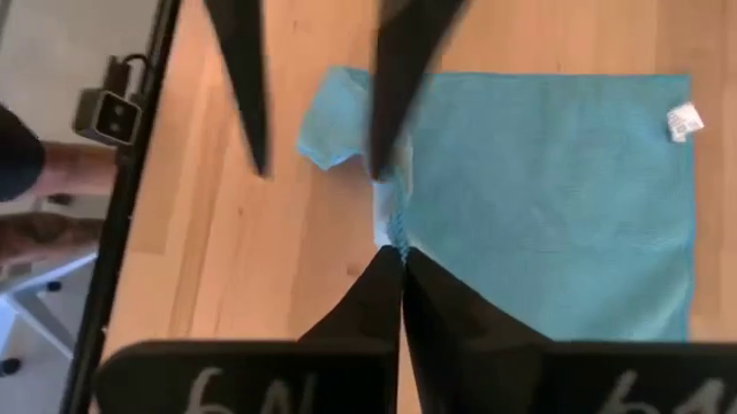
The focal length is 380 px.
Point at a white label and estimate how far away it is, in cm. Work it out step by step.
Pixel: (684, 119)
Opposite edges: (675, 107), (689, 134)
Apparent size = √((689 − 675)² + (134 − 107)²) = 30 px
Actual size ≈ 2.4 cm
Distance from the camera = focal length × actual size ÷ apparent size = 380 × 2.4 ÷ 30 = 30.4 cm
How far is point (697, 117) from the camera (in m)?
0.294
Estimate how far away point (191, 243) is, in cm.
37.2
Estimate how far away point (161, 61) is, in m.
0.414
